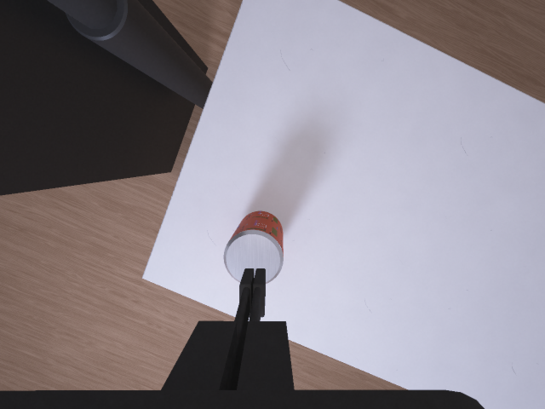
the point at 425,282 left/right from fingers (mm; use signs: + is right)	274
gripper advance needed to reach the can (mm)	122
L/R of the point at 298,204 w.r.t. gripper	right
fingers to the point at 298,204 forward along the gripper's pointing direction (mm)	225
